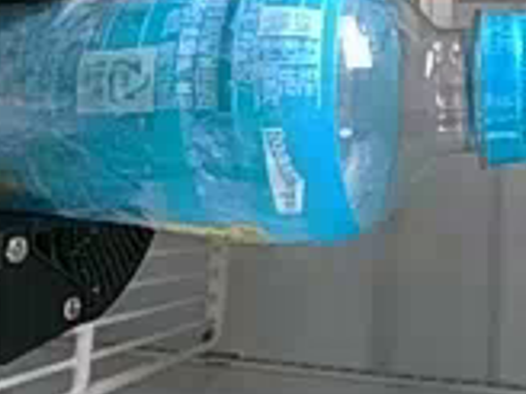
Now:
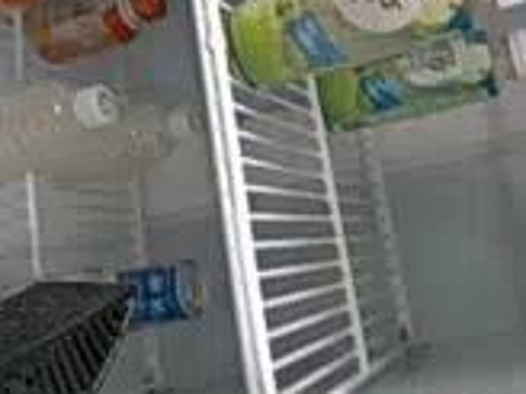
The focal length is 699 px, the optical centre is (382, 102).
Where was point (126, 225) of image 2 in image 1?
out of view
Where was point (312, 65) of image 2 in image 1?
out of view
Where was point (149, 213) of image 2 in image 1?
out of view
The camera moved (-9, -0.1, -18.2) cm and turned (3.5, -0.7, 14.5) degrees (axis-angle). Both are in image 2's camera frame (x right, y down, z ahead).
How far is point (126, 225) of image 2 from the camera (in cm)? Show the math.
Same point in image 1: out of view, so can't triangulate
Depth ≈ 75.7 cm
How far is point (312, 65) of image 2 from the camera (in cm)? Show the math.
Same point in image 1: out of view, so can't triangulate
Depth ≈ 42.5 cm
